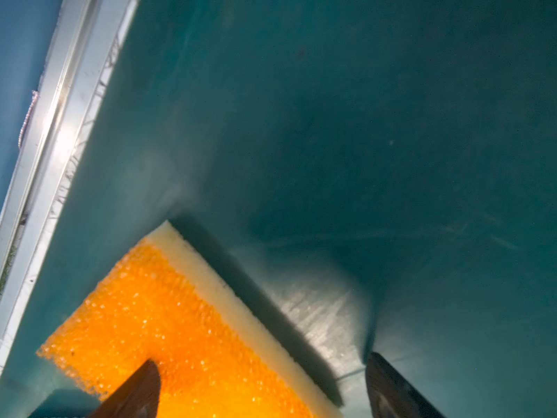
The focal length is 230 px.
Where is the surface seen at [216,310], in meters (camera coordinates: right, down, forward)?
(-0.022, 0.034, 0.080)

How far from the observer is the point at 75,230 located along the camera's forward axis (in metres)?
0.09

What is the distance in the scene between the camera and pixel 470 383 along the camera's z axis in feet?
0.32

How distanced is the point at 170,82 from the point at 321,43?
0.05 meters

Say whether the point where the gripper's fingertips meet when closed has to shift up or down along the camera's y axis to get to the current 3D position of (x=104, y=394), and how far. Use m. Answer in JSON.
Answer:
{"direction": "down", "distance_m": 0.017}

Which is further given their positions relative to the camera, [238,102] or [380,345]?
[380,345]

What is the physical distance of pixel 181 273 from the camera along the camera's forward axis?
0.08 metres

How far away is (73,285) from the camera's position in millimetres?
98

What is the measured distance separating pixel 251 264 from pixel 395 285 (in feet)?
0.17

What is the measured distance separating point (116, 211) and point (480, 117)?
0.12 metres

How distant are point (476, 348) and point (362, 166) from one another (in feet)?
0.27

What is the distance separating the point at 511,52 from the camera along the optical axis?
6.6 cm

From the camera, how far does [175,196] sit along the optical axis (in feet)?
0.27

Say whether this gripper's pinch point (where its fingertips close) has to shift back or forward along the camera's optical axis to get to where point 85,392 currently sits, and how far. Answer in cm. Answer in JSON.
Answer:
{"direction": "forward", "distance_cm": 3.0}

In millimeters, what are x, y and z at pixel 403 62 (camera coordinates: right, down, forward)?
(33, -36, 68)

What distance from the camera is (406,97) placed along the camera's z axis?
2.78 inches

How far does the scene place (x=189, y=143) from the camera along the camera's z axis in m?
0.08

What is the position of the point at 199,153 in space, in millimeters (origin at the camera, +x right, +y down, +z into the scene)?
(-27, -17, 78)

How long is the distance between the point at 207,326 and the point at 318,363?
0.175ft

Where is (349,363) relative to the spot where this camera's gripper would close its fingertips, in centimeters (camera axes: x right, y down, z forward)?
(3.7, 0.4, 0.9)

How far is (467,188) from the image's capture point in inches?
2.99

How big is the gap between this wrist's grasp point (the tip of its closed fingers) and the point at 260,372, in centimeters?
0.7

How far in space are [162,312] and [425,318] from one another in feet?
0.32

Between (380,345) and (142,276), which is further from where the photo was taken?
(380,345)
